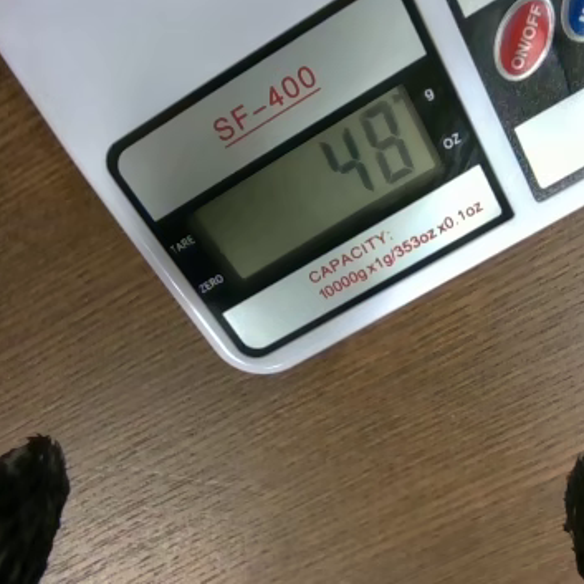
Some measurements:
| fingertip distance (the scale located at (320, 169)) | 6.0 cm. |
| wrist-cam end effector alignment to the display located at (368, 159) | 0.9 cm to the right, then 4.7 cm up. |
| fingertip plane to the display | 4.1 cm. |
